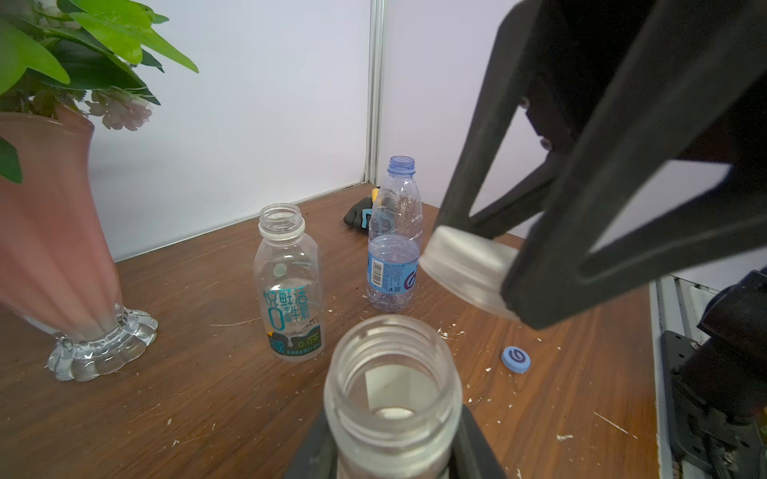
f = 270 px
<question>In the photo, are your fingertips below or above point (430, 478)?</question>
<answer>In the photo, the fingertips are above point (430, 478).</answer>
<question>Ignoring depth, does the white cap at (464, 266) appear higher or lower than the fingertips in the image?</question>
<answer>In the image, the white cap at (464, 266) appears higher than the fingertips.</answer>
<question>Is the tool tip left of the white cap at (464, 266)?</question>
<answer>Yes</answer>
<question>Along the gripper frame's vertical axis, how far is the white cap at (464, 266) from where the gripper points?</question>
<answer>Shift 0.052 m up to line up.</answer>
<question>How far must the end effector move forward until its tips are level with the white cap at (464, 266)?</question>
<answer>Approximately 0.005 m.</answer>
